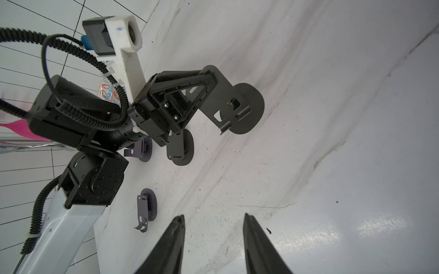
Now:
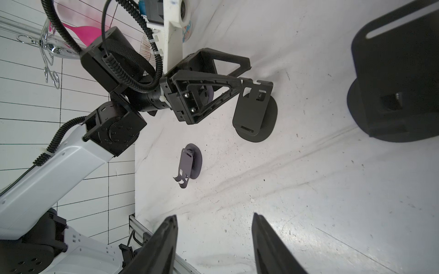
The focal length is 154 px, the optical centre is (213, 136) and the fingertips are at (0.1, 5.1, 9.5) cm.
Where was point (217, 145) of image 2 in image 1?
[164, 179]
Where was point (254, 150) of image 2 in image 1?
[188, 171]
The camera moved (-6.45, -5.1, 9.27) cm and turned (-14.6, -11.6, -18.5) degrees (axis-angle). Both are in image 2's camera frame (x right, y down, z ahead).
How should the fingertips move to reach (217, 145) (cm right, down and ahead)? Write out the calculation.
In image 1: (164, 179)
Lens distortion: small
Without the rotation = (164, 179) rotated by (14.6, 11.6, 18.5) degrees = (193, 127)
Shift in x = 193 - 217 = -24 px
Pixels from centre = 193 - 213 = -20 px
Depth = (focal length * move right - pixels from centre * move ahead) / shift = (154 * (-6.45) - (-20) * 9.27) / (-24) = (-993.3 - (-185.4)) / (-24) = -807.9 / (-24) = 33.7 cm
Right of the camera ~ 1.0 cm
Down from the camera ~ 1.8 cm
Offset = (right, down, depth) - fingertips = (1.0, 1.8, 33.7) - (0.1, 5.1, 9.5) = (0.9, -3.3, 24.2) cm
Between the fingers? no
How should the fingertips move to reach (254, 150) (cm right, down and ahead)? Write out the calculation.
In image 1: (188, 171)
Lens distortion: small
Without the rotation = (188, 171) rotated by (14.6, 11.6, 18.5) degrees = (216, 127)
Shift in x = 216 - 254 = -38 px
Pixels from centre = 216 - 213 = 3 px
Depth = (focal length * move right - pixels from centre * move ahead) / shift = (154 * (-6.45) - 3 * 9.27) / (-38) = (-993.3 - 27.81) / (-38) = -1021.11 / (-38) = 26.9 cm
Right of the camera ~ 7.3 cm
Down from the camera ~ 2.3 cm
Offset = (right, down, depth) - fingertips = (7.3, 2.3, 26.9) - (0.1, 5.1, 9.5) = (7.2, -2.8, 17.4) cm
Between the fingers? no
